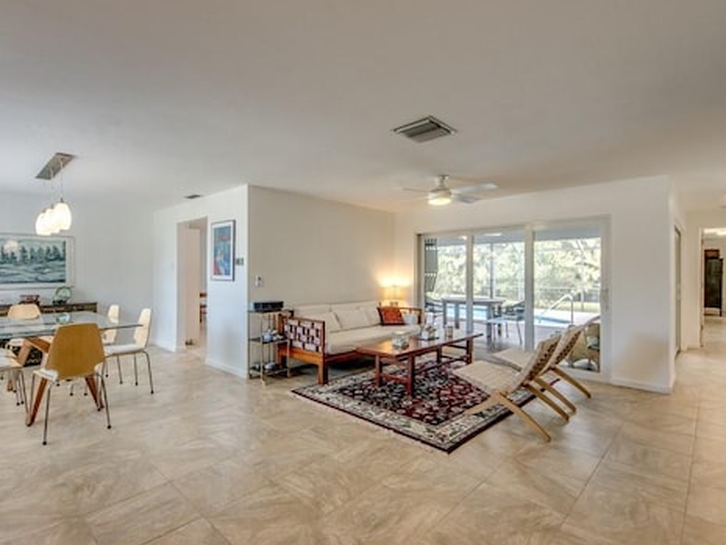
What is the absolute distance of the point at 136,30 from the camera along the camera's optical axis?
179cm

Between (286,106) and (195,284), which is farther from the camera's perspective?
(195,284)

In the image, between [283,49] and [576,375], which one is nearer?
[283,49]

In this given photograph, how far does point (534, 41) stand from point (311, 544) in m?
2.69

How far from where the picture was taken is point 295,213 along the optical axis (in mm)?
5658

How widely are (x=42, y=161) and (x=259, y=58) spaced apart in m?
3.27

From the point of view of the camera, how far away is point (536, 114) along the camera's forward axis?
293 centimetres

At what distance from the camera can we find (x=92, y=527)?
2040 millimetres

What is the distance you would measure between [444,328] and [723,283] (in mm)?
11537

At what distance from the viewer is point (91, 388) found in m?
3.74

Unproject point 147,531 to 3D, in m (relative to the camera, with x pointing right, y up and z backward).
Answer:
(-1.13, -1.35, -2.03)

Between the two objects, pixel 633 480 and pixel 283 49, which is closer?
pixel 283 49

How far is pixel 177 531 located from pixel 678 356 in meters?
7.49

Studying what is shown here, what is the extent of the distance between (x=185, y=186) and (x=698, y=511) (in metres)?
5.58

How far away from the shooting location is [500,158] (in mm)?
4014

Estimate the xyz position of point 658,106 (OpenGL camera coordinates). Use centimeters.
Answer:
(196, 111, -283)

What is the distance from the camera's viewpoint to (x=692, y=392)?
186 inches

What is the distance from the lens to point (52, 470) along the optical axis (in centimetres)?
257

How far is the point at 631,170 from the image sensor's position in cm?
456

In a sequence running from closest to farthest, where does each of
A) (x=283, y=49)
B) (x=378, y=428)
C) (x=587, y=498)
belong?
1. (x=283, y=49)
2. (x=587, y=498)
3. (x=378, y=428)

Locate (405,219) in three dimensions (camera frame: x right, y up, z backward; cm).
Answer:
(73, 96, -736)

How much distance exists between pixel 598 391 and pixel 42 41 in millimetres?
5644

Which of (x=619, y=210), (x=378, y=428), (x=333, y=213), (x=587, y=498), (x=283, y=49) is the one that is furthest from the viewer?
(x=333, y=213)
